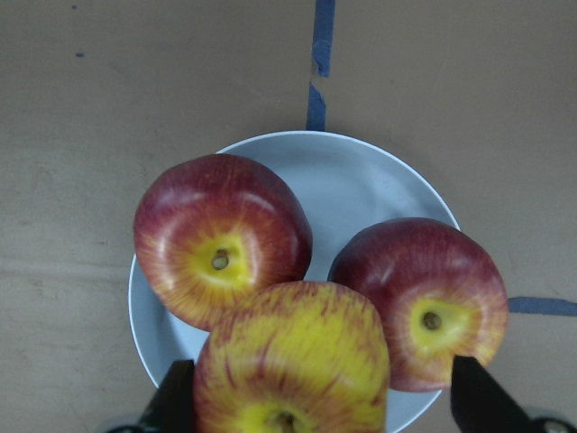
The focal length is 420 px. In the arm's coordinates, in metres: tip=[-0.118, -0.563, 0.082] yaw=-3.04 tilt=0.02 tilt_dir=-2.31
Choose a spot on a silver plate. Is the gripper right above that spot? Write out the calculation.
Silver plate: pixel (361, 180)
Where the gripper would land: (310, 302)
Offset right in the picture ≈ 0.028 m
Offset up in the picture ≈ 0.070 m
Picture right, in the arm's axes = (cos(yaw), sin(yaw)) = (cos(-3.04), sin(-3.04)) = (-0.995, -0.101)
Picture up, in the arm's axes = (-sin(yaw), cos(yaw)) = (0.101, -0.995)
Move = offset right × picture right + offset up × picture up = 0.028 × (-0.995, -0.101) + 0.070 × (0.101, -0.995) = (-0.021, -0.072) m
Goal = tip + move = (-0.118, -0.563) + (-0.021, -0.072) = (-0.139, -0.635) m
Length of the move = √((-0.021)² + (-0.072)²) = 0.075 m
Lined up (within 0.02 m)? 0.075 ≥ 0.02, so no
